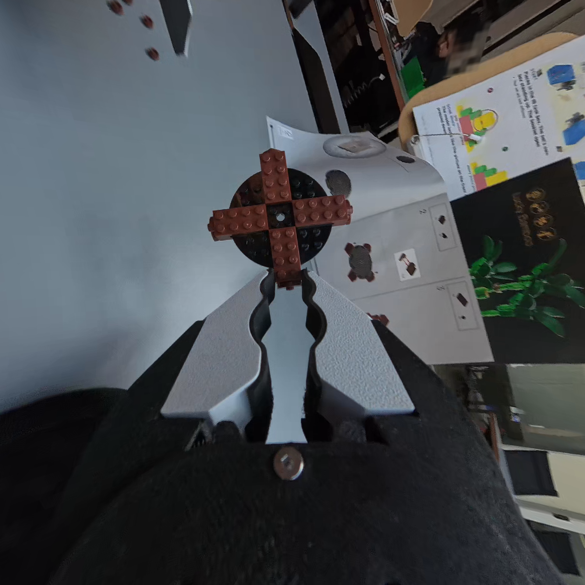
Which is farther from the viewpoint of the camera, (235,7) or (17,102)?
(235,7)

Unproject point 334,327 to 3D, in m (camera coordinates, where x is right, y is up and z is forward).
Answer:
(0.016, -0.013, 0.091)

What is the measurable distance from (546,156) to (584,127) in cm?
4.8

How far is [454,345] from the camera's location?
280mm

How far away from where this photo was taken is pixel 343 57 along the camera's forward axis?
320.4 cm

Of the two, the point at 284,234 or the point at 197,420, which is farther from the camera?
the point at 284,234

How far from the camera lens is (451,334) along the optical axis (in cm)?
28.1

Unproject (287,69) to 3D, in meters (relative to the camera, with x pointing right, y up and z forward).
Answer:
(-0.008, 0.369, 0.406)

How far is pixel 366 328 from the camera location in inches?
3.57

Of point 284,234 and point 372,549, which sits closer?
point 372,549

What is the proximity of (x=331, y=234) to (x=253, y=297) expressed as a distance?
9.65 inches

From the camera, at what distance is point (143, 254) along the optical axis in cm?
17.5

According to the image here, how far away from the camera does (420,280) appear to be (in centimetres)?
29.6

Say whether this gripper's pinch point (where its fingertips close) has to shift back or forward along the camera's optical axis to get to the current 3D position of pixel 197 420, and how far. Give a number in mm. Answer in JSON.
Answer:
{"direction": "back", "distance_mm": 91}

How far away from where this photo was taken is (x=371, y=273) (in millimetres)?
316

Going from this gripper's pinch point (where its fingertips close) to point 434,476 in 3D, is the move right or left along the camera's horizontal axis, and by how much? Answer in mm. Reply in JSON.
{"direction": "right", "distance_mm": 30}

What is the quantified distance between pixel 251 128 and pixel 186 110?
9.2cm

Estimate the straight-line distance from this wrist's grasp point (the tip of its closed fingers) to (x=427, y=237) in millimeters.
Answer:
220

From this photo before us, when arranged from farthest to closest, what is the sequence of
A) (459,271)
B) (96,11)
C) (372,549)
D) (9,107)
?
(459,271) > (96,11) > (9,107) > (372,549)

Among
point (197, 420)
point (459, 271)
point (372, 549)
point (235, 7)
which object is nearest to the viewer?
point (372, 549)

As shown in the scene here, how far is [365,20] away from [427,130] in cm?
190.6

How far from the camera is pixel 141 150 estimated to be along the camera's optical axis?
7.43 inches

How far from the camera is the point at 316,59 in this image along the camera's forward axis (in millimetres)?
513

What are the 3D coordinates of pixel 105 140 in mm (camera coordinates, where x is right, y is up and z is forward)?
(-130, 106, 171)

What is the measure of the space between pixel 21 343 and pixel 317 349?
0.488 feet

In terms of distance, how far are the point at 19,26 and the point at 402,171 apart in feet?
1.081

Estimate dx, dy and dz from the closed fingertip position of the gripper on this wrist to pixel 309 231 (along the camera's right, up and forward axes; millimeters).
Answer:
(12, 25, 0)
